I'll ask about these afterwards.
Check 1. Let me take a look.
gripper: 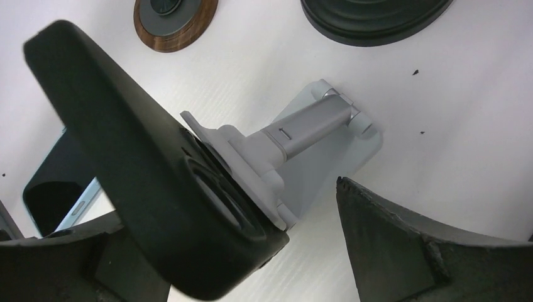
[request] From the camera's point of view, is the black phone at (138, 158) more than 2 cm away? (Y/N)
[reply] Y
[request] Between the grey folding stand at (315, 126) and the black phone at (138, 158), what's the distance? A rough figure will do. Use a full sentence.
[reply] The segment joining the grey folding stand at (315, 126) and the black phone at (138, 158) has a length of 12 cm.
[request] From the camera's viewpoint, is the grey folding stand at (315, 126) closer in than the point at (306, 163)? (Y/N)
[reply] Y
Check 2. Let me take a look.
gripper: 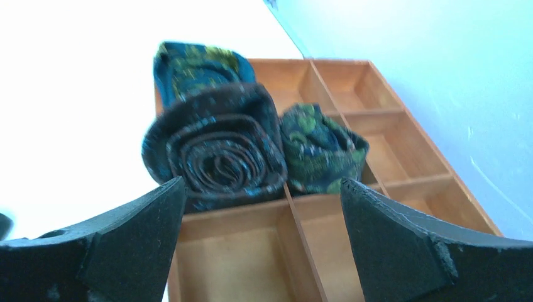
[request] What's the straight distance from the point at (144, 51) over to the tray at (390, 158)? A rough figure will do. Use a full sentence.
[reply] The distance separating the point at (144, 51) and the tray at (390, 158) is roughly 32 cm.
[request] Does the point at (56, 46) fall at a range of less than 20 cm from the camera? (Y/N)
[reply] N
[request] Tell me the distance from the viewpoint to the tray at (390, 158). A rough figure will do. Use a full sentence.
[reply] From the look of it, the tray at (390, 158) is 31 cm from the camera.
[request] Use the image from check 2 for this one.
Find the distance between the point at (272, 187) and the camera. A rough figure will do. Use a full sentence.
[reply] Along the camera's viewing axis, the point at (272, 187) is 18 cm out.
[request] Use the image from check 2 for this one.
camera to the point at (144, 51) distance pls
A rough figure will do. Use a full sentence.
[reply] The point at (144, 51) appears at a camera distance of 34 cm.
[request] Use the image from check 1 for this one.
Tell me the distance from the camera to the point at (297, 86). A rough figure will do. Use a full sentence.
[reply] The camera sees the point at (297, 86) at a depth of 21 cm.
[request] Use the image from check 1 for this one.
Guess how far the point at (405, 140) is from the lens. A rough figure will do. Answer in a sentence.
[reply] The camera's distance to the point at (405, 140) comes out to 18 cm.
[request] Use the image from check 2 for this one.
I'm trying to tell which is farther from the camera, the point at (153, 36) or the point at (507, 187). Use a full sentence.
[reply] Seen from the camera, of the point at (153, 36) and the point at (507, 187) the further one is the point at (153, 36).
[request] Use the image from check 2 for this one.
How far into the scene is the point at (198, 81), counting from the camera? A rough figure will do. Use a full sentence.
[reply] Measured from the camera, the point at (198, 81) is 26 cm away.
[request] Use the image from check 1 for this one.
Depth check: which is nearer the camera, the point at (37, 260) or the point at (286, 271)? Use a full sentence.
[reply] Between the point at (37, 260) and the point at (286, 271), the one closer to the camera is the point at (37, 260).
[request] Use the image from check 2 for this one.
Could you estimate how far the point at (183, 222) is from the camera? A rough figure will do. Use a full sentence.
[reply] From where the picture was taken, the point at (183, 222) is about 18 cm away.
